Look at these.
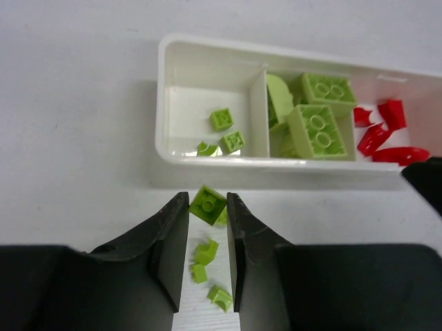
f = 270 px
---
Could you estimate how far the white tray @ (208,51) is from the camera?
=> 21.5 cm.
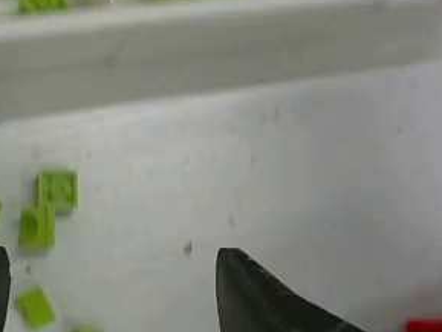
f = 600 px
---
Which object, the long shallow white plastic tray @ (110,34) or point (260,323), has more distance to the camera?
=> The long shallow white plastic tray @ (110,34).
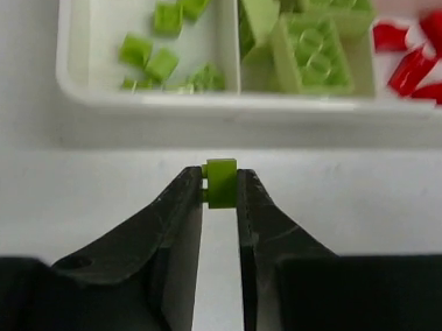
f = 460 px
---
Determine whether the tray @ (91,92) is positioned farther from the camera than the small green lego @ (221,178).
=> Yes.
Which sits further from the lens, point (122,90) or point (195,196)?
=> Point (122,90).
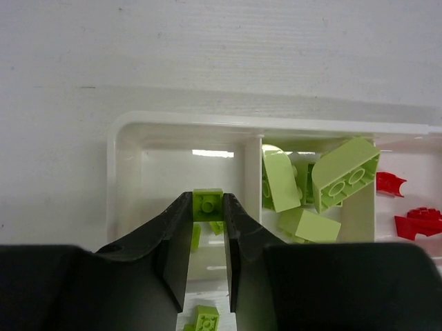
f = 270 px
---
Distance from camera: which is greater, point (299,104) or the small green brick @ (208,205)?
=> Point (299,104).
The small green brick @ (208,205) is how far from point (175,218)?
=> 4.3 cm.
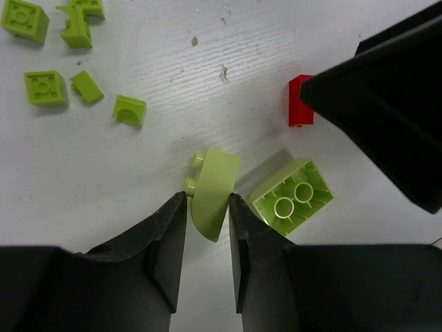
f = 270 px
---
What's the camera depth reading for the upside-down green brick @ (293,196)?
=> 16.6 cm.
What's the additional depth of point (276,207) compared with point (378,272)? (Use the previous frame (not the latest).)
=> 14.9 cm.
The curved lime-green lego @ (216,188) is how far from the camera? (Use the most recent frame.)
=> 14.1 cm.
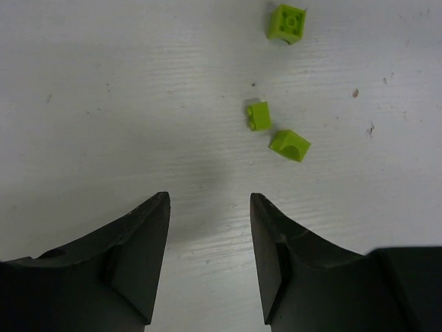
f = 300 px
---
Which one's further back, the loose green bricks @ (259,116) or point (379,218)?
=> Point (379,218).
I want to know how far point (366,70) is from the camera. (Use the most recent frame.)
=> 19.2 cm.
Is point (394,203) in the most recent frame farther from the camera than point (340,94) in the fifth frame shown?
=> Yes.
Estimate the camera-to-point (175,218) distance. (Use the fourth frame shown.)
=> 10.5 cm.
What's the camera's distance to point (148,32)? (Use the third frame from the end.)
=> 20.6 cm.
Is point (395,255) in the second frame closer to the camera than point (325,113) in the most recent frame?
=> No.
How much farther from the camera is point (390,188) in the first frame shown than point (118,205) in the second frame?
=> 4.1 cm.
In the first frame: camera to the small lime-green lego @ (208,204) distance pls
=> 15.1 cm.
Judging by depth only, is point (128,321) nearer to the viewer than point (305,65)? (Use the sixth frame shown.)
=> Yes.
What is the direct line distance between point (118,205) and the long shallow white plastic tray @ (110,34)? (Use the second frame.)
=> 7.8 cm.
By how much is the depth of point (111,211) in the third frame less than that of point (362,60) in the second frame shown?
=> 5.4 cm.
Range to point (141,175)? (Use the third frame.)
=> 26.8 cm.
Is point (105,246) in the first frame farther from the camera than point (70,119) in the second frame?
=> No.
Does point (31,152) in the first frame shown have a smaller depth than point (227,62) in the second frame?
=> Yes.
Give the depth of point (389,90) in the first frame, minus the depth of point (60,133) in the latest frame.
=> 12.6 cm.
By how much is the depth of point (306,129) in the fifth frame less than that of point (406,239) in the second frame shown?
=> 11.6 cm.
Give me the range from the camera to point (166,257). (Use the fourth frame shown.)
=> 8.5 cm.
